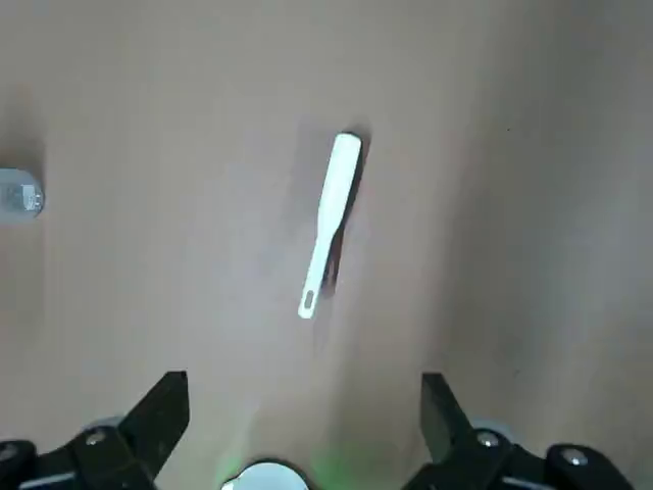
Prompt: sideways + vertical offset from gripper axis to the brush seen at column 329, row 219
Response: right: 0.002 m, up: 0.041 m

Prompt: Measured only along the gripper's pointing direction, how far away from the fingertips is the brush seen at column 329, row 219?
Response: 0.440 m

